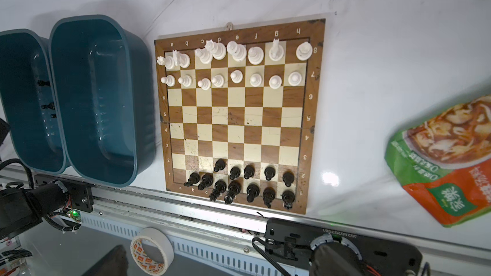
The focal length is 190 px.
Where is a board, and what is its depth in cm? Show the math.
Pixel: (242, 123)
Opposite edges: (159, 103), (315, 116)
Size in pixels = √((315 − 159)² + (116 − 103)²) = 157 px
Actual size ≈ 23.7 cm
Depth = focal length × actual size / size in pixels = 190 × 23.7 / 157 = 28.7 cm
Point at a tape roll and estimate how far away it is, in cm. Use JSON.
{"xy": [154, 267], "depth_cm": 42.2}
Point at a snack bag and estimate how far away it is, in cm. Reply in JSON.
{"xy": [444, 157], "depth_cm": 21.3}
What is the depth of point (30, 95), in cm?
42.1
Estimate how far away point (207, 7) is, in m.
0.278
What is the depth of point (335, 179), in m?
0.271
